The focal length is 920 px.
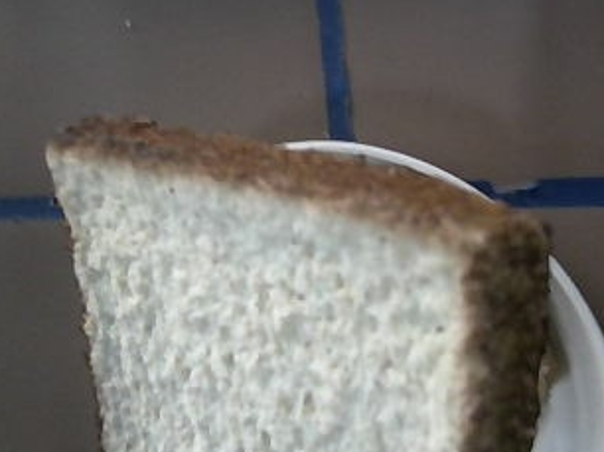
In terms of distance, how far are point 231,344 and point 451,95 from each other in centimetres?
17.0

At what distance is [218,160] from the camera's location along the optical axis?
16.3 centimetres

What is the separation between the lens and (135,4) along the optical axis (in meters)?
0.37

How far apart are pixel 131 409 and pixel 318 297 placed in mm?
76

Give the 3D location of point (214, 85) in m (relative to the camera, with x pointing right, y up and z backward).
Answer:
(-0.034, 0.054, -0.357)

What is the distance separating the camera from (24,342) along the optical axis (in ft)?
1.42

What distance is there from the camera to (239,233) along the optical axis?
0.16 meters

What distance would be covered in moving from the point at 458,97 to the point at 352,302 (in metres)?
0.18

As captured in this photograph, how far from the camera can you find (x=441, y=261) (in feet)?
0.43

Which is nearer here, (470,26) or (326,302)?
(326,302)

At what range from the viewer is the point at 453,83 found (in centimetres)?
31.3

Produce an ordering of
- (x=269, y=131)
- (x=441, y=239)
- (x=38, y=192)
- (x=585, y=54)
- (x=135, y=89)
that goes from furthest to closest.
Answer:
(x=38, y=192) → (x=135, y=89) → (x=269, y=131) → (x=585, y=54) → (x=441, y=239)

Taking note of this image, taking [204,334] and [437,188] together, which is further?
[204,334]

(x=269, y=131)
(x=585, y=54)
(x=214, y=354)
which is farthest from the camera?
(x=269, y=131)

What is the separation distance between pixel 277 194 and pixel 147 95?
234mm

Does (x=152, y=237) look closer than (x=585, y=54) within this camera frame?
Yes

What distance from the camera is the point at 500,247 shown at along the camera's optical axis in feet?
0.43

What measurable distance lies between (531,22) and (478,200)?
176mm

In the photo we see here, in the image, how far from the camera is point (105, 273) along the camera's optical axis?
0.644ft

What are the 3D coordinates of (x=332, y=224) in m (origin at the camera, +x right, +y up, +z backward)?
(0.005, 0.000, -0.144)

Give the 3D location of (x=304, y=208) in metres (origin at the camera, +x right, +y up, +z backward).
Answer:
(0.001, 0.003, -0.147)

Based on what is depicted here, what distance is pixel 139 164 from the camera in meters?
0.18
